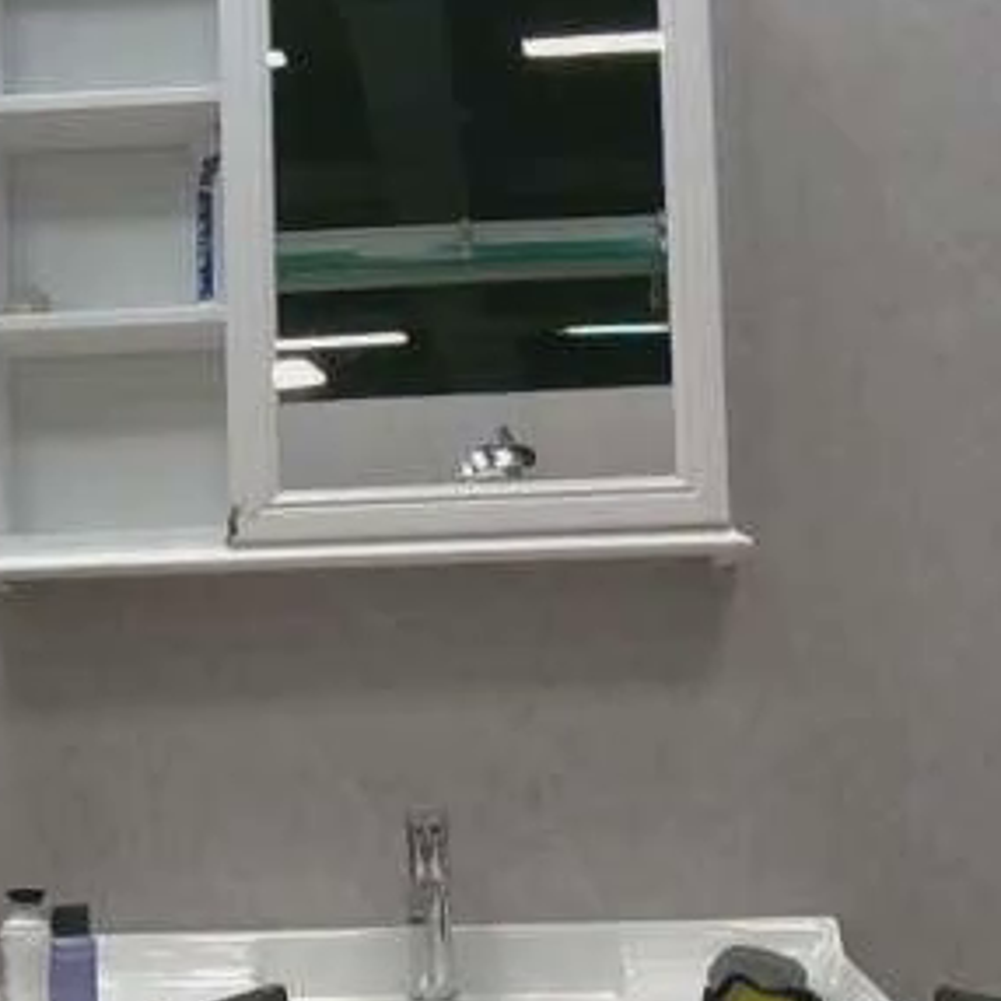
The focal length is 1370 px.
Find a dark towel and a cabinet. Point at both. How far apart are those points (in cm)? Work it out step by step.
Dark towel: at (764, 988), depth ≈ 118.5 cm
Cabinet: at (89, 236), depth ≈ 142.2 cm
Gap across the image ≈ 99.2 cm
Depth gap = 142.2 − 118.5 = 23.7 cm
Straight-line distance = √(gap across the image² + depth gap²) = √(99.2² + 23.7²) = 102.0 cm
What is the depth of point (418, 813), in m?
1.409
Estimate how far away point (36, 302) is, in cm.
138.6
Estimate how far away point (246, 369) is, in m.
1.312
